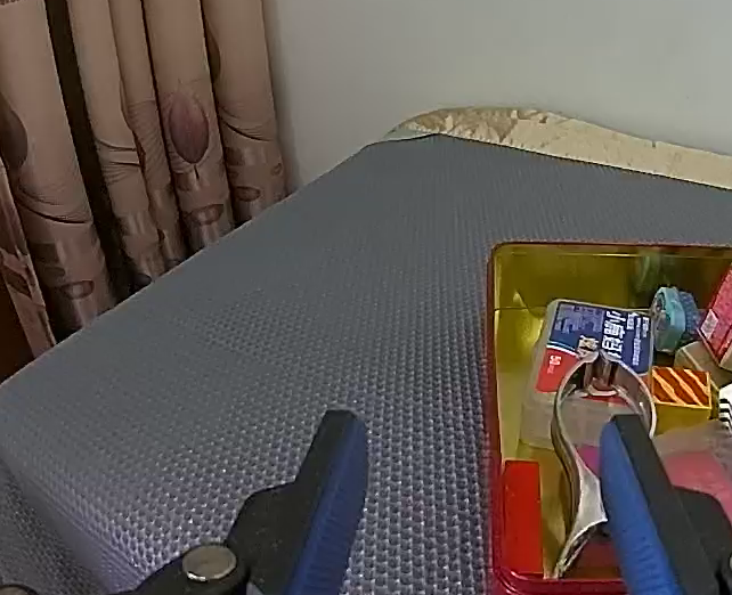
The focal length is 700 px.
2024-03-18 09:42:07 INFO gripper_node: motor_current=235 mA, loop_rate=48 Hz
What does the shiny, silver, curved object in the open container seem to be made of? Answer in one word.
Metal
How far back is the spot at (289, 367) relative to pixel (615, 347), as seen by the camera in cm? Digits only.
7.6
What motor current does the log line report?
235 mA
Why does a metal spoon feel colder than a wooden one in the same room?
Metal conducts heat away from your hand faster than wood does.
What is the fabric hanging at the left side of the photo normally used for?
Covering a window
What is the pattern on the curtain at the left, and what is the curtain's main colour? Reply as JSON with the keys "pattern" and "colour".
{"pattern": "floral", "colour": "beige-pink"}
